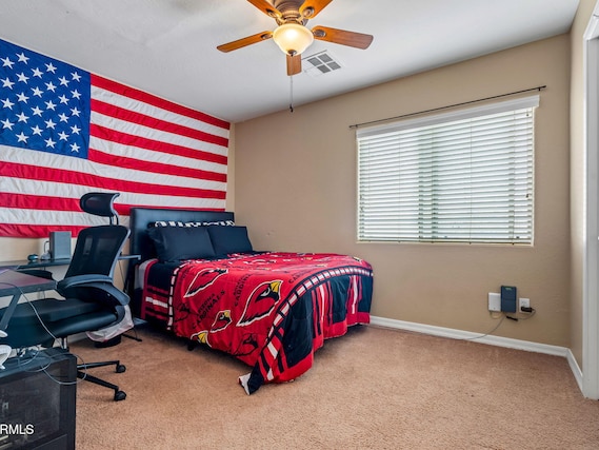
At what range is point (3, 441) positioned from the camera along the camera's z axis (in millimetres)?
1245

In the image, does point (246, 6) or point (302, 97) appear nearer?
point (246, 6)

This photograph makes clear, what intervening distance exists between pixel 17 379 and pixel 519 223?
3.31 meters

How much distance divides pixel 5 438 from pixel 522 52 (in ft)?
13.0

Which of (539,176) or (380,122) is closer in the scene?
(539,176)

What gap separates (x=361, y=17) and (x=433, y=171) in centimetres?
149

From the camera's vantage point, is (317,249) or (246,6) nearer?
(246,6)

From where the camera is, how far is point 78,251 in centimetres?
225

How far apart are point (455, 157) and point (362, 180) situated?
0.92 m

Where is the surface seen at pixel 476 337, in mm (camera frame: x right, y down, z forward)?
(1517, 968, 2845)

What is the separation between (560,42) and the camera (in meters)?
2.56

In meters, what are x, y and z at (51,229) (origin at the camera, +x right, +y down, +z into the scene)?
(-2.14, 0.04, 2.80)

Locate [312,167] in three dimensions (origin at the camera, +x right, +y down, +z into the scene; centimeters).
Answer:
(15, -68, 387)

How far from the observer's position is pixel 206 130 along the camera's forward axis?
13.7 ft

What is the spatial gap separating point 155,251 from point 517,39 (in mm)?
3716

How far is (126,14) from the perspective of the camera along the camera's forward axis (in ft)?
7.40

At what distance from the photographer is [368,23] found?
240 centimetres

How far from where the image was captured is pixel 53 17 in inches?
89.8

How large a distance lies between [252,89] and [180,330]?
2.49 meters

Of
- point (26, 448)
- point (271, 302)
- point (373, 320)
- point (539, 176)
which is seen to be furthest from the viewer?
point (373, 320)

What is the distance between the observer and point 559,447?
1484mm

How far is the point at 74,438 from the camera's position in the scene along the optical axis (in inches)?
54.5

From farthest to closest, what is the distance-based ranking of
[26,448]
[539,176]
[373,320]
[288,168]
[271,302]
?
[288,168], [373,320], [539,176], [271,302], [26,448]
